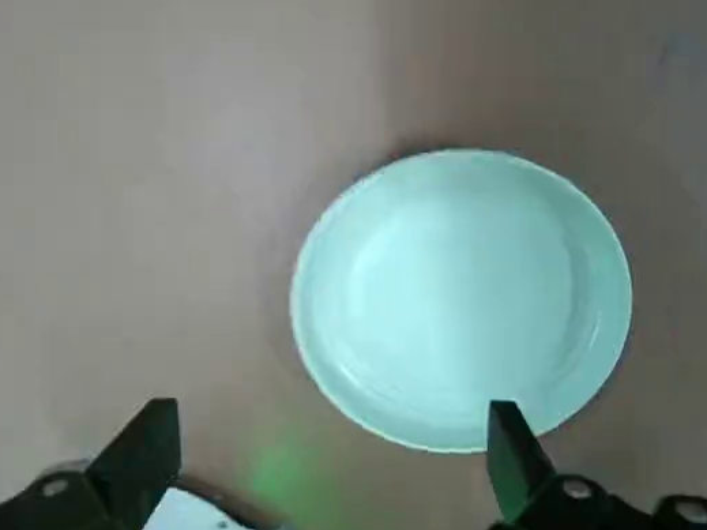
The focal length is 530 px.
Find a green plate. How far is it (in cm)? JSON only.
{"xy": [462, 297], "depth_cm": 32.1}
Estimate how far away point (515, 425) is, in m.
0.123
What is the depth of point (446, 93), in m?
0.291
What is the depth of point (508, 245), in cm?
30.7
